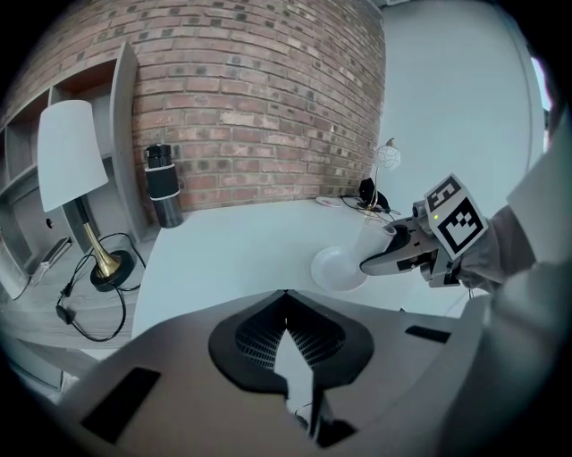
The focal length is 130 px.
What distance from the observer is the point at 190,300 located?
18.5 cm

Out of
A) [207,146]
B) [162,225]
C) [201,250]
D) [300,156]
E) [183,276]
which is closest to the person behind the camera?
[183,276]

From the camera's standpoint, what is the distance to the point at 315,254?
1.106 ft

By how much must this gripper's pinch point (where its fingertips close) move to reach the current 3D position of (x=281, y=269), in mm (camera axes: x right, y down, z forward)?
(-15, 38, 173)

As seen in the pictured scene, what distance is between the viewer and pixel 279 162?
552mm

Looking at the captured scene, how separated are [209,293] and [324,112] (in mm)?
812

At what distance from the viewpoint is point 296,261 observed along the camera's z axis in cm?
31.0

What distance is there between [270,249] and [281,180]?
1.254ft

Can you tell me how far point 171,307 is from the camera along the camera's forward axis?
0.535 ft

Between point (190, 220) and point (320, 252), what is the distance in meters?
0.429

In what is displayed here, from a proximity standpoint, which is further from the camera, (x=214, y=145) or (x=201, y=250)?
(x=214, y=145)

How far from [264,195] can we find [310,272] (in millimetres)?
424

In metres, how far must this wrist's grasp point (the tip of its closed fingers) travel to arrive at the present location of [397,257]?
0.152

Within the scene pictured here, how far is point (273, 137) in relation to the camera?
485mm

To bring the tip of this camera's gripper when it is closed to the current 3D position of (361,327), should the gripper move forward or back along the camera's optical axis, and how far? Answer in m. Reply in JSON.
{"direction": "back", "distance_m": 0.062}

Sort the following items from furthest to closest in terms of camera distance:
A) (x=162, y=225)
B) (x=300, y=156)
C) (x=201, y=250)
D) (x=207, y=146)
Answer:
(x=300, y=156) > (x=207, y=146) > (x=162, y=225) > (x=201, y=250)

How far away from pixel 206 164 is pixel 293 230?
38.8 cm

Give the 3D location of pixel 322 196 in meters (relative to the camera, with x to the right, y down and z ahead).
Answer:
(0.223, -0.182, 0.783)

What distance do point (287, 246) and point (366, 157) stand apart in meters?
0.938

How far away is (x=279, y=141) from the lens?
505 millimetres

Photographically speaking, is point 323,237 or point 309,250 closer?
point 309,250

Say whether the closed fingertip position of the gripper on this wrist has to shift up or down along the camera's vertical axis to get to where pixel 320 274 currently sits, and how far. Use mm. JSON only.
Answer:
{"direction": "down", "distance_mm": 46}

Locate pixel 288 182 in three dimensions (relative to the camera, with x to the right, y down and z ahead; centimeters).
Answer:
(1.5, -21.3, 62.4)

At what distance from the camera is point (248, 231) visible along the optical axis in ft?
1.295

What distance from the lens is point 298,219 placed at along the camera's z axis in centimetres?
50.7

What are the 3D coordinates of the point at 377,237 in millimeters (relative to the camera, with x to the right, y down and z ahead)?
(137, 16, 176)
